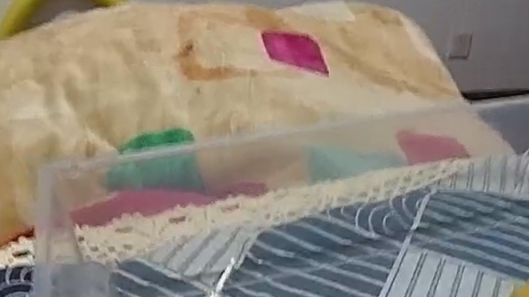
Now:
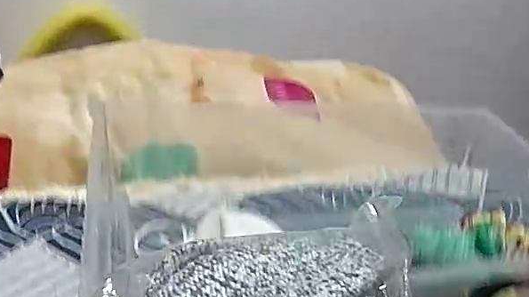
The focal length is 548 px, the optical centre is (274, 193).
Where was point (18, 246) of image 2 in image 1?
out of view
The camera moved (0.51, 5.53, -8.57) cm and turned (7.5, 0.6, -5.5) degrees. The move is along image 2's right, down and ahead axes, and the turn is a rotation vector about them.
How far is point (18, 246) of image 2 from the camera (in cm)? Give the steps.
In image 1: out of view, so can't triangulate
Depth by eye ≈ 29.9 cm
